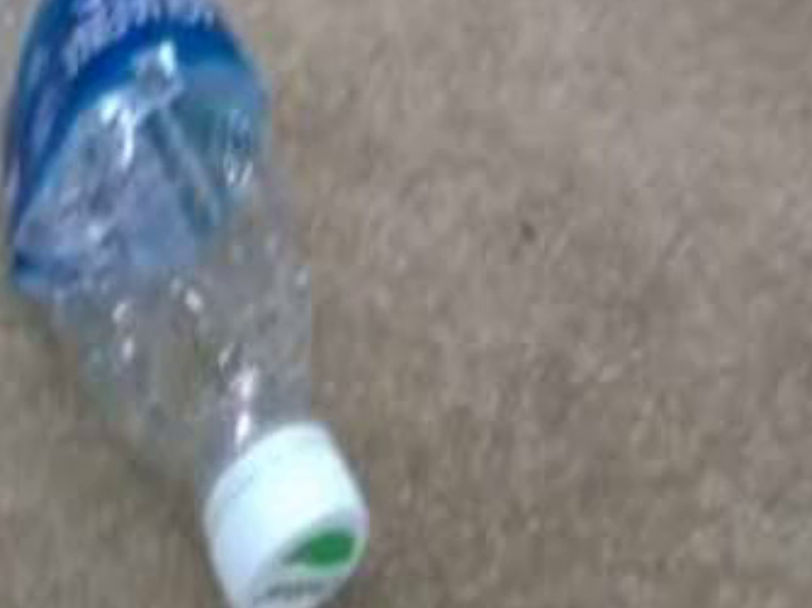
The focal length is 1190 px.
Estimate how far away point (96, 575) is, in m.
0.257
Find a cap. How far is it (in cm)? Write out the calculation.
Pixel: (283, 507)
Opposite edges: (213, 557), (360, 494)
Size in the image = sqrt((360 - 213)**2 + (557 - 494)**2) = 160 px
Actual size ~ 3.2 cm
Depth = focal length * actual size / size in the image = 1190 * 3.2 / 160 = 23.8 cm
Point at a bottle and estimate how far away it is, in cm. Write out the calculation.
Pixel: (144, 222)
Opposite edges: (8, 255), (277, 189)
Size in the image = sqrt((277 - 8)**2 + (255 - 189)**2) = 277 px
Actual size ~ 6.6 cm
Depth = focal length * actual size / size in the image = 1190 * 6.6 / 277 = 28.4 cm
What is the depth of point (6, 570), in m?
0.255
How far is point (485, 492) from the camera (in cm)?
27.7
